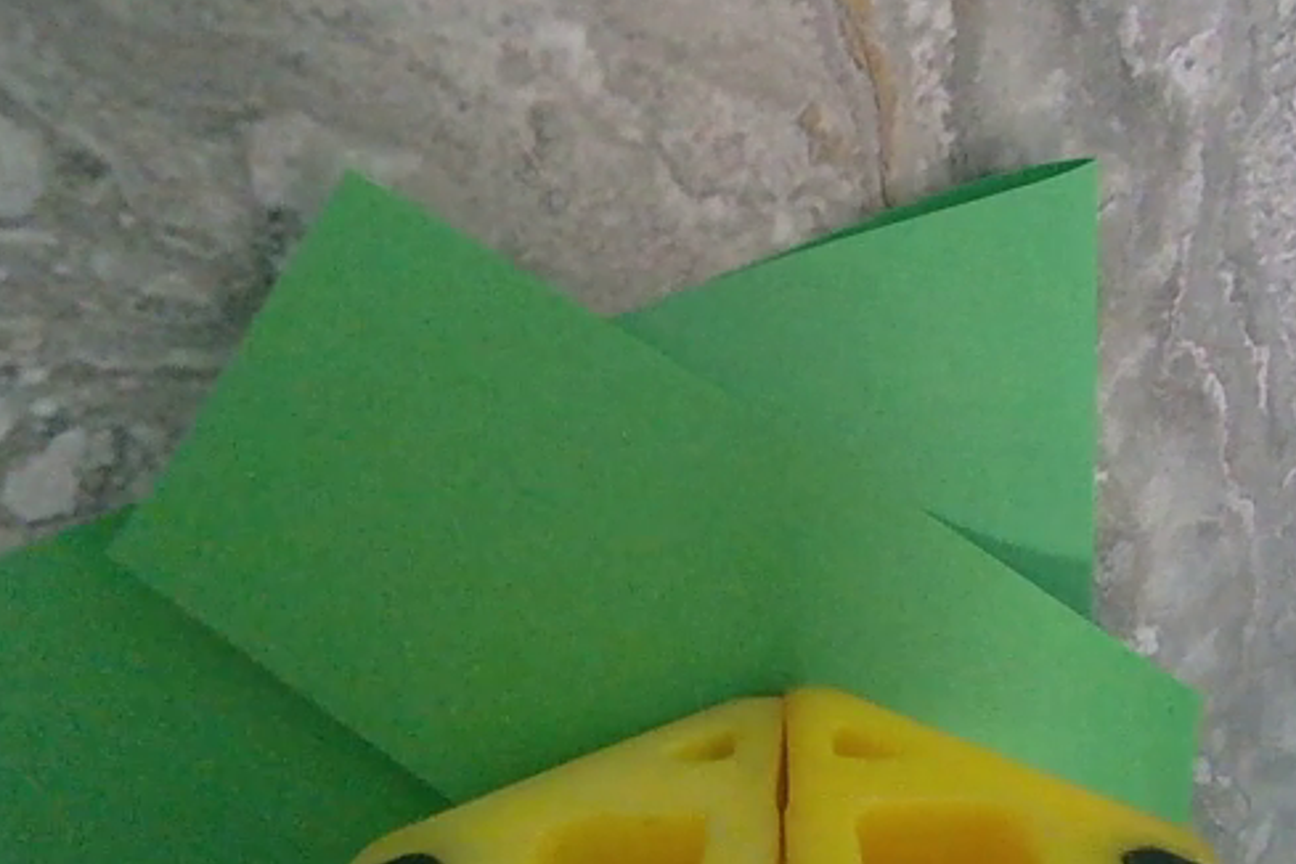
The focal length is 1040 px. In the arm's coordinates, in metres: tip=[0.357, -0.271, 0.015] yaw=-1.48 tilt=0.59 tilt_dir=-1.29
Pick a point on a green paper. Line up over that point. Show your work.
Green paper: pixel (131, 812)
Spot straight below the gripper: (772, 745)
Offset right in the image ≈ -0.047 m
Offset up in the image ≈ 0.019 m (measured in the arm's xy plane; from this camera angle, the point appears below the landing spot)
Image right, in the arm's axes = (cos(yaw), sin(yaw)) = (cos(-1.48), sin(-1.48)) = (0.091, -0.996)
Image up, in the arm's axes = (-sin(yaw), cos(yaw)) = (0.996, 0.091)
Move = offset right × image right + offset up × image up = -0.047 × (0.091, -0.996) + 0.019 × (0.996, 0.091) = (0.015, 0.049) m
Target = tip + move = (0.357, -0.271) + (0.015, 0.049) = (0.372, -0.222) m
Distance to move = √(0.015² + 0.049²) = 0.051 m
Lined up to begin with (within 0.02 m)? 0.051 ≥ 0.02, so no
